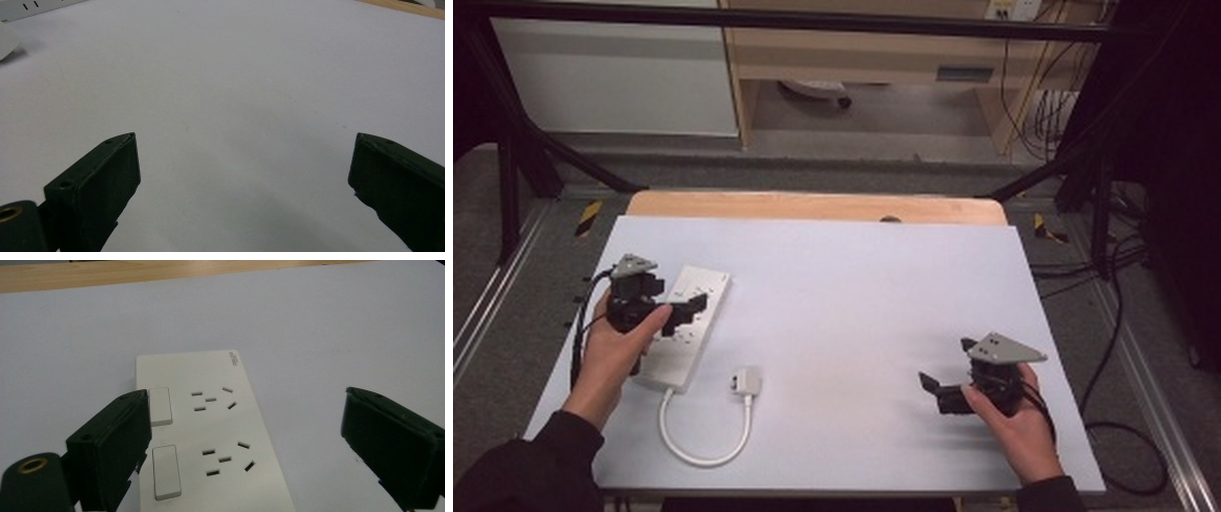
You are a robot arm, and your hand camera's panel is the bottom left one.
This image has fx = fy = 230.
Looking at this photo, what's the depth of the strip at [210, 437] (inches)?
~5.8 inches.

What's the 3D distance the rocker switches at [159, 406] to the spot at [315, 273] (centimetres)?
~35.0 centimetres.

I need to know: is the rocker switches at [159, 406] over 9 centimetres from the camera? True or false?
True.

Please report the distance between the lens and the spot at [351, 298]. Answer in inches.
~13.1 inches.

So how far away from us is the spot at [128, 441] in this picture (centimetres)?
~7.5 centimetres.

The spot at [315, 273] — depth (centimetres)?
~36.7 centimetres.

